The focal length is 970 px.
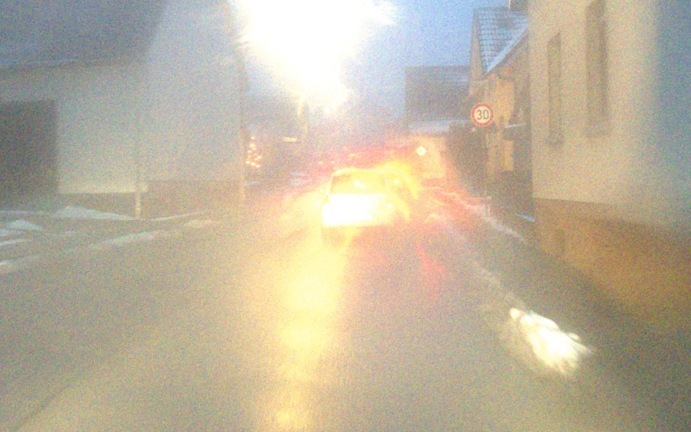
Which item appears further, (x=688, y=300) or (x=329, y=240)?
(x=329, y=240)

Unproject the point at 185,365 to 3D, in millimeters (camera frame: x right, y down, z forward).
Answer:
(-1238, 1104, 7471)

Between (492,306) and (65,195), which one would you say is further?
(65,195)

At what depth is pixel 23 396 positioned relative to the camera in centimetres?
643

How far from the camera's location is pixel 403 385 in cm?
686

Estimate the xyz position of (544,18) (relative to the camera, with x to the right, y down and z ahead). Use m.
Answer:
(3.02, -2.86, 14.80)

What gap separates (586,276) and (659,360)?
172 inches

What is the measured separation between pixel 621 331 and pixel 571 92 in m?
5.17

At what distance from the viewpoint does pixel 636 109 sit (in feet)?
31.2

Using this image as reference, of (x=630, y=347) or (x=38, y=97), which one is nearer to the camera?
(x=630, y=347)

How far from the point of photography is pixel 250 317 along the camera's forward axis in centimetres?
974

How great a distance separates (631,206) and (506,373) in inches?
134

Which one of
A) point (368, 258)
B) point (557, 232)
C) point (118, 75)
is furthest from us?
point (118, 75)

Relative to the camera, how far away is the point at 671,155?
8.49m

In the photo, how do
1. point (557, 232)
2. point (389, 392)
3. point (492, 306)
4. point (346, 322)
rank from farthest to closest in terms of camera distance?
point (557, 232) → point (492, 306) → point (346, 322) → point (389, 392)

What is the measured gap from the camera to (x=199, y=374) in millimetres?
7102

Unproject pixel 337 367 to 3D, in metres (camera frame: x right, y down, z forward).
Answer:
(-0.07, 1.09, 7.41)

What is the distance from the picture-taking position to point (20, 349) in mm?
7873

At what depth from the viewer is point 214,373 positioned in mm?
7118

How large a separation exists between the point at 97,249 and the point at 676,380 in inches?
516

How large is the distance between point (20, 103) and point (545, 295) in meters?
22.0

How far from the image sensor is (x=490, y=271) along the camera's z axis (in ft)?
41.8

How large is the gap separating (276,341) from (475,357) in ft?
5.71
